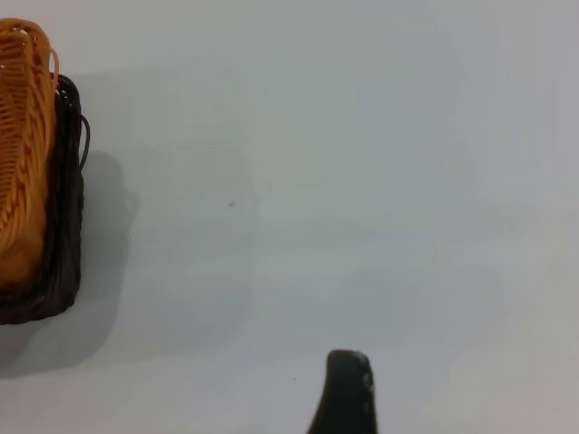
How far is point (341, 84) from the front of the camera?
24.77 inches

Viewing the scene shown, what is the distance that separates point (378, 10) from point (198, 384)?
0.411m

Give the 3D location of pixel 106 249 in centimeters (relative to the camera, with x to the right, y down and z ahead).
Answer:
(-14.8, 2.7, 54.7)

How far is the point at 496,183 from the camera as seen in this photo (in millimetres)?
556

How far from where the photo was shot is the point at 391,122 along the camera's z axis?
1.967ft

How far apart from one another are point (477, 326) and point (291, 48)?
32.6cm

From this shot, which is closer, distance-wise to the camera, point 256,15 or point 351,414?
point 351,414

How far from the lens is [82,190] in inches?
21.31

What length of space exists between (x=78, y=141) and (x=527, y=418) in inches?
14.46

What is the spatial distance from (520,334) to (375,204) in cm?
14.9

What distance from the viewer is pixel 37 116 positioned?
1.422 feet

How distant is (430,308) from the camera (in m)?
0.499

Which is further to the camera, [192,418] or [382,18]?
[382,18]

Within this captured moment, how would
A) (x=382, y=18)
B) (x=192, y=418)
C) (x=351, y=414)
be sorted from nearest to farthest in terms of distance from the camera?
1. (x=351, y=414)
2. (x=192, y=418)
3. (x=382, y=18)

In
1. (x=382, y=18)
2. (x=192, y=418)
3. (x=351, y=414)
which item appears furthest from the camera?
(x=382, y=18)

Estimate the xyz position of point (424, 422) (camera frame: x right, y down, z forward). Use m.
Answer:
(0.089, 0.136, 0.454)

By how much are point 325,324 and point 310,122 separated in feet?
0.644

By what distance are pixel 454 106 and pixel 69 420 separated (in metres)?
0.406

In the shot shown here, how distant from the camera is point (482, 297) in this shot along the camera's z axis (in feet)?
1.640

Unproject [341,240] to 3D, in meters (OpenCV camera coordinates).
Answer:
(0.041, 0.019, 0.536)

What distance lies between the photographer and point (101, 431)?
0.468 metres

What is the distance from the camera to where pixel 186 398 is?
475 mm
